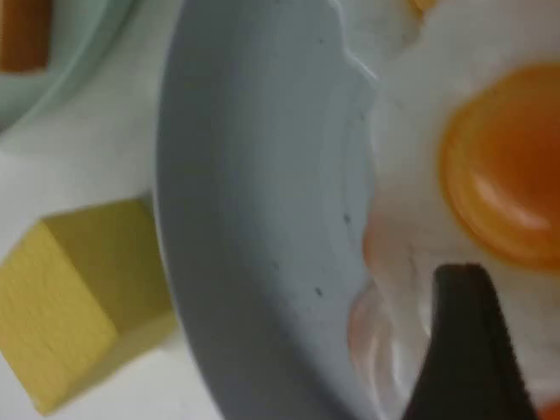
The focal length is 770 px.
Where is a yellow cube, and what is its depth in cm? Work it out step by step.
Position in the image: (73, 307)
Opposite edges: (37, 223), (125, 362)
Size in the image = √((125 - 37)² + (362 - 223)²) = 165 px
True size ≈ 4.2 cm
Distance from the camera = focal length · true size / size in the image = 770 · 4.2 / 165 = 19.6 cm
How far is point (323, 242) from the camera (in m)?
0.19
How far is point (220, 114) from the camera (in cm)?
19.6
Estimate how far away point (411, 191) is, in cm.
16.2
